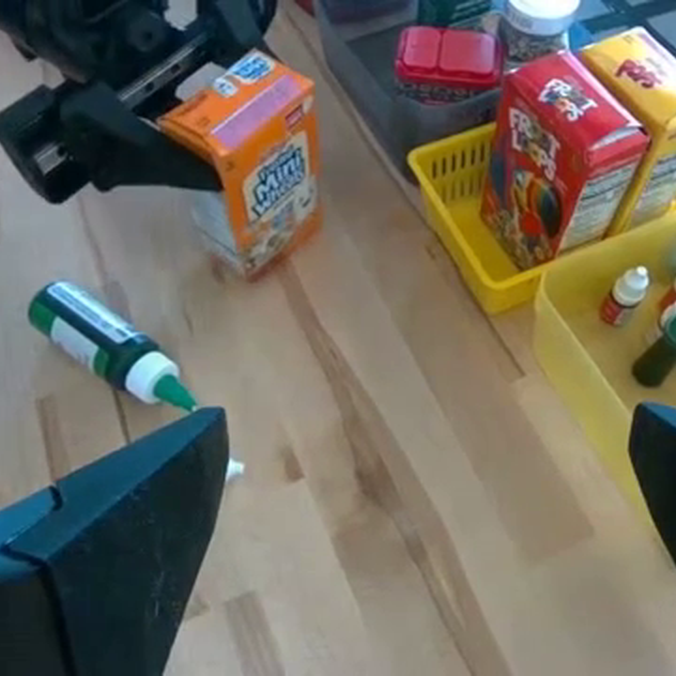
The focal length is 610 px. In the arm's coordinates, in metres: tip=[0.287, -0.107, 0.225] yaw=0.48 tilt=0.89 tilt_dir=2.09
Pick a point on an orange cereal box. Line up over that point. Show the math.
Orange cereal box: pixel (256, 154)
Spot straight below the gripper: (426, 602)
Error right in the picture: about -0.082 m
Error up in the picture: about 0.196 m
Picture right, in the arm's axes = (cos(yaw), sin(yaw)) = (cos(0.48), sin(0.48)) = (0.887, 0.462)
Picture up, in the arm's axes = (-sin(yaw), cos(yaw)) = (-0.462, 0.887)
Move = error right * picture right + error up * picture up = -0.082 * (0.887, 0.462) + 0.196 * (-0.462, 0.887) = (-0.163, 0.136) m
New position = tip + move = (0.287, -0.107) + (-0.163, 0.136) = (0.124, 0.029) m
Length of the move = sqrt((-0.163)^2 + 0.136^2) = 0.212 m
Lined up before moving (within 0.02 m)? 0.212 >= 0.02, so no
